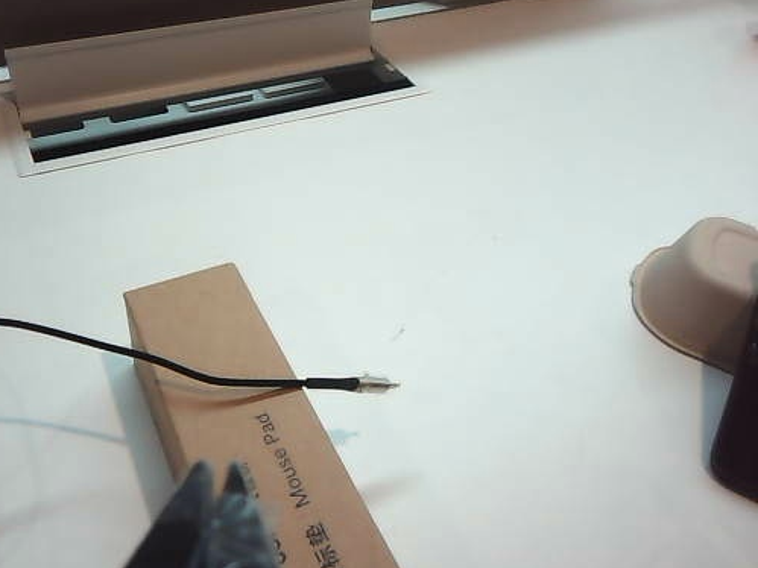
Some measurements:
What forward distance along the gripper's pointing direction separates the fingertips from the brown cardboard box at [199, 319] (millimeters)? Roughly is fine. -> 230 mm.
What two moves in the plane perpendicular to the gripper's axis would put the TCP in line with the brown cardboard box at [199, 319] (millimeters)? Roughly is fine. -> Left by 39 mm; down by 150 mm.
